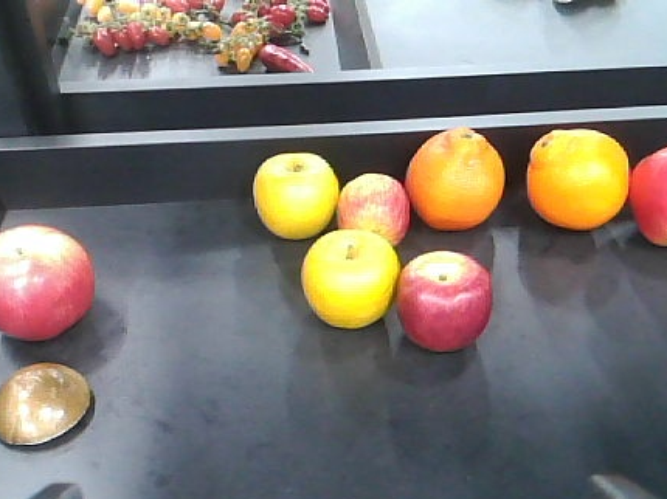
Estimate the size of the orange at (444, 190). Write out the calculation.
True span ≈ 9.0 cm
Edges: (419, 216), (491, 145)
Span in pixels = √((491 - 419)² + (216 - 145)²) = 101 px
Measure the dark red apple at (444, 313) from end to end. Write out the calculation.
True span ≈ 8.0 cm
Edges: (444, 251), (444, 351)
Span in pixels = 351 - 251 = 100 px
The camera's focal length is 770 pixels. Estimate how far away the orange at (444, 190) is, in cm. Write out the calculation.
Depth = focal length · true span / span in pixels = 770 · 9.0 / 101 = 68.6 cm
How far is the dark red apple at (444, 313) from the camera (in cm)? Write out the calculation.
Depth = focal length · true span / span in pixels = 770 · 8.0 / 100 = 61.6 cm
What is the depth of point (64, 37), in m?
1.018
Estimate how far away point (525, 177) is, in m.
0.795
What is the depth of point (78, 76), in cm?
95.8
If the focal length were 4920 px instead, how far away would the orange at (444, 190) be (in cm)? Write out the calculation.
Depth = focal length · true span / span in pixels = 4920 · 9.0 / 101 = 438.4 cm
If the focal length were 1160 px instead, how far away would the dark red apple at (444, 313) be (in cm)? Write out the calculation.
Depth = focal length · true span / span in pixels = 1160 · 8.0 / 100 = 92.8 cm
